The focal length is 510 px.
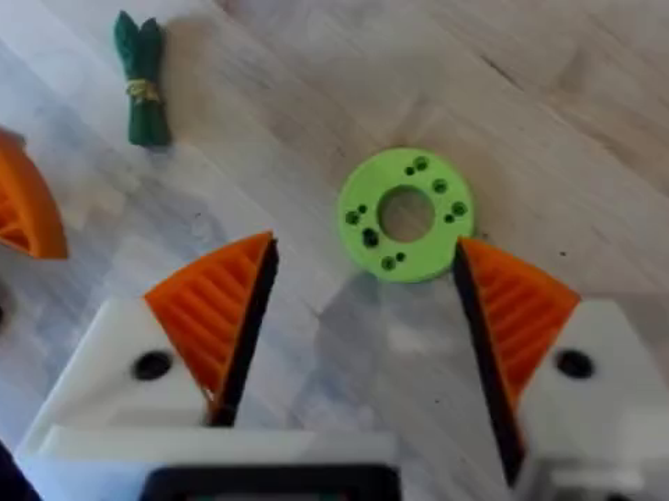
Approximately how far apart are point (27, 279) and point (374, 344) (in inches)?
10.68

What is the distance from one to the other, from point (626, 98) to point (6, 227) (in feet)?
1.210

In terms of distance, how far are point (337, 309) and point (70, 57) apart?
292mm

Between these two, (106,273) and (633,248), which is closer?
(633,248)

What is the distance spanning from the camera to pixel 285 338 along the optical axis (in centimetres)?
35.6

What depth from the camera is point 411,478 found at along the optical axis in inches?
13.09

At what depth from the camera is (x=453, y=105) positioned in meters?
0.346

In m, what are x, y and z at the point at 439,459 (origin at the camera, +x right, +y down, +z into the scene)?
(0.068, 0.136, 0.330)

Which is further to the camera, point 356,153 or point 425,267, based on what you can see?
point 356,153

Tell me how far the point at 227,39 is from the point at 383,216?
0.181 metres

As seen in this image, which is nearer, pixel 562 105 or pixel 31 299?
pixel 562 105

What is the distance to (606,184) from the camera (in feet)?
1.059

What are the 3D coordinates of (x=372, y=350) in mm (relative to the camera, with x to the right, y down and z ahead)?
(26, 67, 344)

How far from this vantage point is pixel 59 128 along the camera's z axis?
40.5 cm

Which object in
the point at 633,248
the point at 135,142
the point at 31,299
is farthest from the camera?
the point at 31,299

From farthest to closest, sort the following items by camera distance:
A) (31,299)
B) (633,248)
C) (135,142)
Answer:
(31,299) > (135,142) > (633,248)

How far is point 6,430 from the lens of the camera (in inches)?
15.48

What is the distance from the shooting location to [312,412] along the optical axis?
34.9 centimetres

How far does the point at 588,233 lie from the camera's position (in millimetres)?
323

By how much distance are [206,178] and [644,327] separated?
31.1 cm

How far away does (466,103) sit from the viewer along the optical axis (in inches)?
13.57

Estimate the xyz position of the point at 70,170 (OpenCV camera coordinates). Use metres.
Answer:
(-0.203, -0.062, 0.400)

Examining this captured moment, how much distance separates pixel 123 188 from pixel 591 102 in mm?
338
